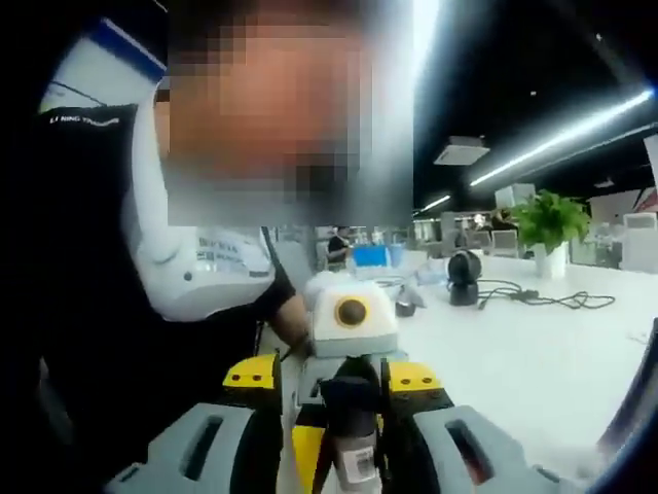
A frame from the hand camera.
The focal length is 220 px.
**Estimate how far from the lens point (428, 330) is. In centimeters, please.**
39.1 centimeters

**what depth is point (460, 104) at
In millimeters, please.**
2003 millimeters

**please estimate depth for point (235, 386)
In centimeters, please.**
7.0 centimeters

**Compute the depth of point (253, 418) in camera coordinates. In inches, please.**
2.0 inches

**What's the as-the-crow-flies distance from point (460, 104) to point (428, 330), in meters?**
2.973 meters

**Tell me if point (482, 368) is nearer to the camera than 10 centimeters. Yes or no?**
No

